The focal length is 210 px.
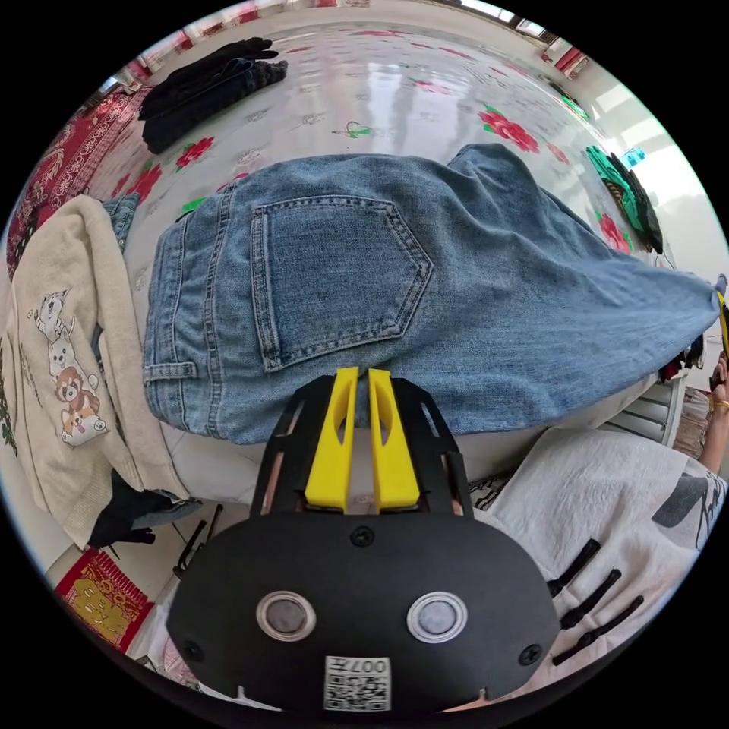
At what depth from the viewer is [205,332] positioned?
144 mm

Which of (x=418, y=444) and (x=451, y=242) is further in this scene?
(x=451, y=242)

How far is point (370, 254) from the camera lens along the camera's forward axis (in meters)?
0.155

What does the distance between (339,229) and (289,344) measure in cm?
9.6

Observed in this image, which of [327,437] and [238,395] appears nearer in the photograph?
[327,437]

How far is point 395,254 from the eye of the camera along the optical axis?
157 millimetres

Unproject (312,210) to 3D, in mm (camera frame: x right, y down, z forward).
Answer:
(-42, -123, 135)

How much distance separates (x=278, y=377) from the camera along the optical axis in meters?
0.158

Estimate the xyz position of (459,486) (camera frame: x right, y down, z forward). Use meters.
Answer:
(0.033, 0.040, 0.064)

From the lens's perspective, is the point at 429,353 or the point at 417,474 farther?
the point at 429,353

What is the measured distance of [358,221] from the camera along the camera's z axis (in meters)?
0.142

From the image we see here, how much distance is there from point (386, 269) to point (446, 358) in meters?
0.087

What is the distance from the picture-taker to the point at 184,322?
142 mm

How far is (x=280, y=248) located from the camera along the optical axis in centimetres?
13.8

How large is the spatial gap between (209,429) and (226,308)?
0.322ft

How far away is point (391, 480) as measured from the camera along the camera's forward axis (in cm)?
6.6

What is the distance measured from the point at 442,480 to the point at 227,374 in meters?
0.169

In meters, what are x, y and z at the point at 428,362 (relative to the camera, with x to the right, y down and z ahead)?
(0.050, -0.007, 0.168)

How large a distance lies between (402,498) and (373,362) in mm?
111

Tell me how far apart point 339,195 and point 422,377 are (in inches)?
6.28

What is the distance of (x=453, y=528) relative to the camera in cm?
4.6
